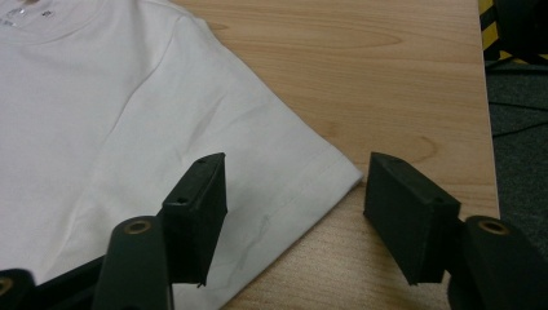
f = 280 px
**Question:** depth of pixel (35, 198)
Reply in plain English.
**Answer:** That's 125 millimetres.

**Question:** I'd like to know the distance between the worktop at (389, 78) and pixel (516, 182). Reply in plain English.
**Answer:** 836 millimetres or so.

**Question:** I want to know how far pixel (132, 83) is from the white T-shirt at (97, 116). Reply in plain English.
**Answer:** Just about 25 millimetres.

